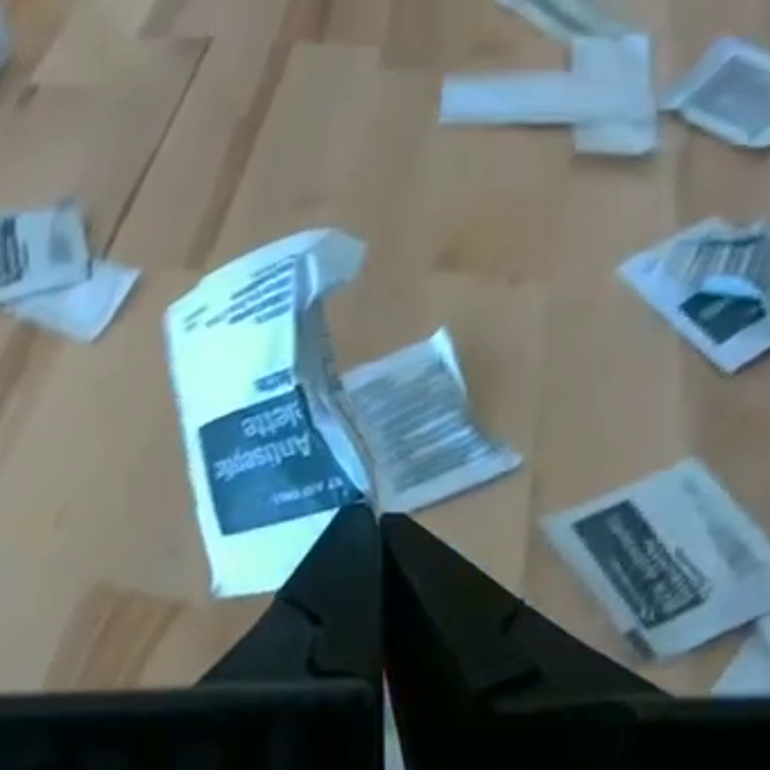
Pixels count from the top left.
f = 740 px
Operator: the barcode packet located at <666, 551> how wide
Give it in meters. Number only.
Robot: 0.052
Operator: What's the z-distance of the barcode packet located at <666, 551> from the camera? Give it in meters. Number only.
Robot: 0.211
